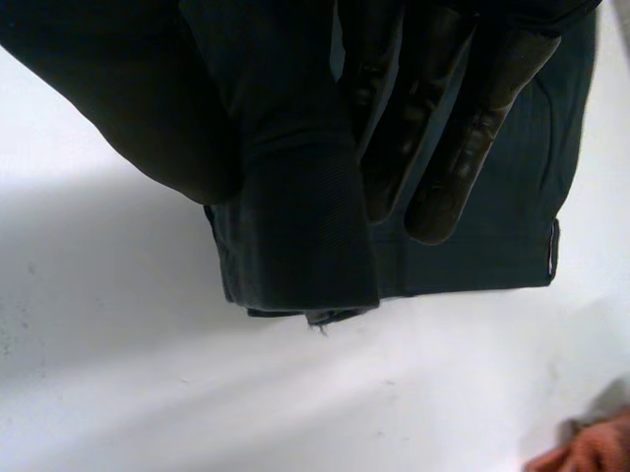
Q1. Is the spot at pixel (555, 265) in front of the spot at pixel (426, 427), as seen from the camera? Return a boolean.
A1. False

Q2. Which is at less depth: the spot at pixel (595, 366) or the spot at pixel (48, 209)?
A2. spot at pixel (48, 209)

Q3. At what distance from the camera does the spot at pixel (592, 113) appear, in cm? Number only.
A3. 49.5

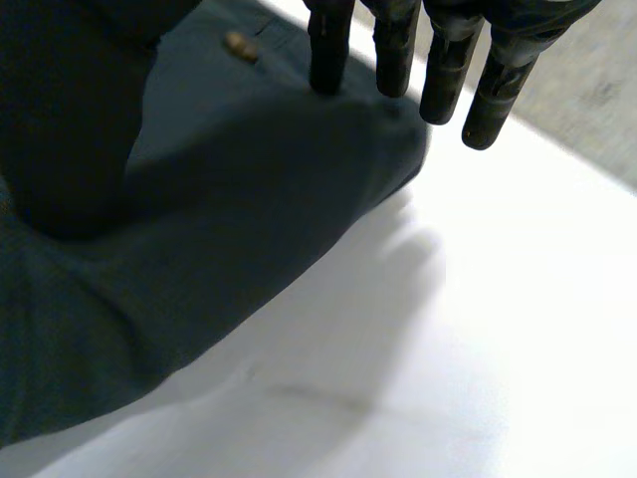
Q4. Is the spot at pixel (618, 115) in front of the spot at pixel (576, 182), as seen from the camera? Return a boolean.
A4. False

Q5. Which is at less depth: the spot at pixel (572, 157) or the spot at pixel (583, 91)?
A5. spot at pixel (572, 157)

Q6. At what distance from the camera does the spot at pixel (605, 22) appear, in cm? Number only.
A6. 43.5

